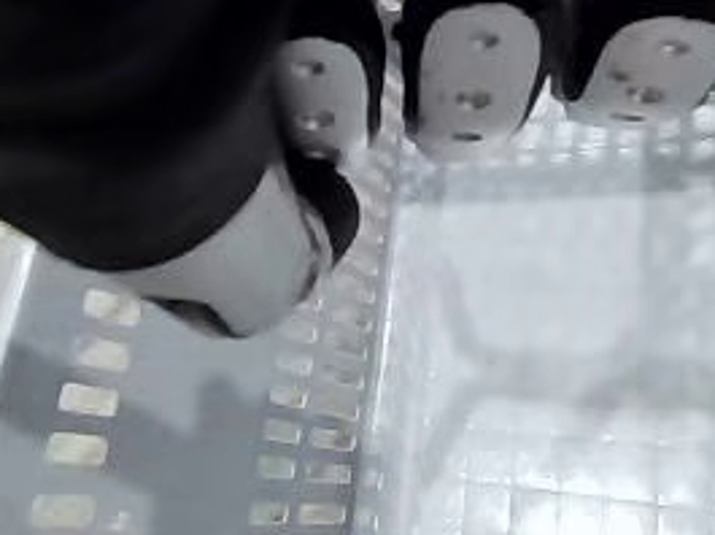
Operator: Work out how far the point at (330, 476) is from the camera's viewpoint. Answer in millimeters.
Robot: 325 mm
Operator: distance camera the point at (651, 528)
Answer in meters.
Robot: 0.305 m
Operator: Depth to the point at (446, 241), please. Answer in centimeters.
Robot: 36.0 cm
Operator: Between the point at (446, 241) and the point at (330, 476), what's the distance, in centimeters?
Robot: 11.0 cm
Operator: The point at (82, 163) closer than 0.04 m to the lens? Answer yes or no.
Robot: No
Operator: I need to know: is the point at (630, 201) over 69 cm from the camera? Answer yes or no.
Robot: No
